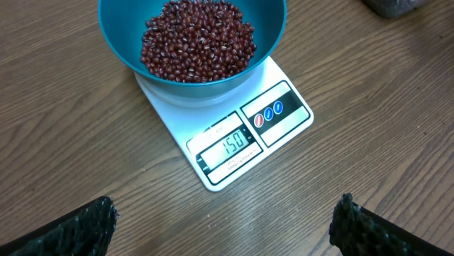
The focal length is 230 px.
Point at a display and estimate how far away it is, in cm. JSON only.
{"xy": [230, 145], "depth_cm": 25.4}
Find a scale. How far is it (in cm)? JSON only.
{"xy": [229, 128], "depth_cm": 25.7}
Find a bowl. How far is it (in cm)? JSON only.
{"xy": [123, 14], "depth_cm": 22.6}
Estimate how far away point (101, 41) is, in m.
0.305
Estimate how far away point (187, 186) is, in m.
0.255
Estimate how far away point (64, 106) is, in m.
0.275
